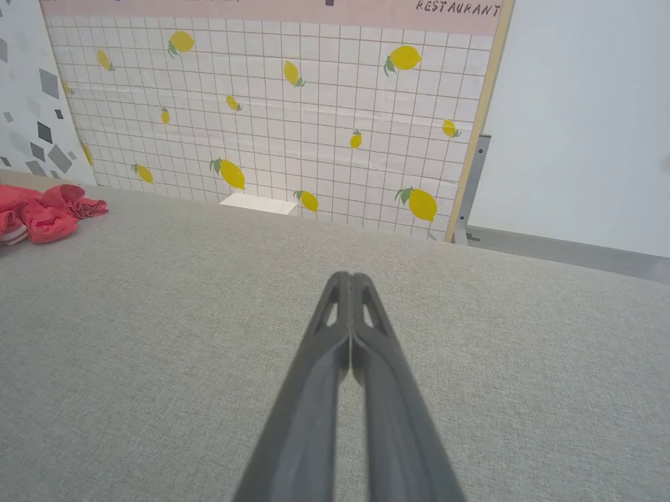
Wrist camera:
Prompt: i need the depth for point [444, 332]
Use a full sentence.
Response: Point [444, 332] lies at roughly 32.1cm from the camera.

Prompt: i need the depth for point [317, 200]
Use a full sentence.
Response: Point [317, 200] lies at roughly 103.5cm from the camera.

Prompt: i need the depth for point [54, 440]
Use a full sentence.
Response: Point [54, 440] lies at roughly 22.9cm from the camera.

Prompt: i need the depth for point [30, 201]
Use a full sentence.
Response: Point [30, 201] lies at roughly 41.6cm from the camera.

